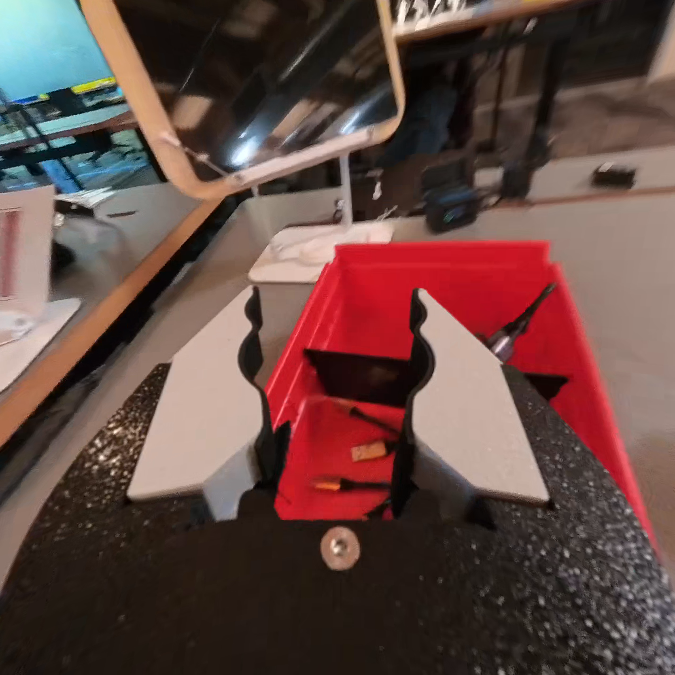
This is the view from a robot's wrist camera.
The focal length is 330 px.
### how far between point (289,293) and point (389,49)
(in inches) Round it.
Looks like 14 inches.

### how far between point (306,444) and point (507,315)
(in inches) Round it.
Looks like 10 inches.

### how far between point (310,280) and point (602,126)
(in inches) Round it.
Looks like 124 inches.

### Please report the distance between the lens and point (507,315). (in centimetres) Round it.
About 36 centimetres from the camera.

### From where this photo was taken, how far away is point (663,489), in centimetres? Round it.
I'd estimate 24 centimetres.

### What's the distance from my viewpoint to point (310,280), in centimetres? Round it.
Its depth is about 50 centimetres.

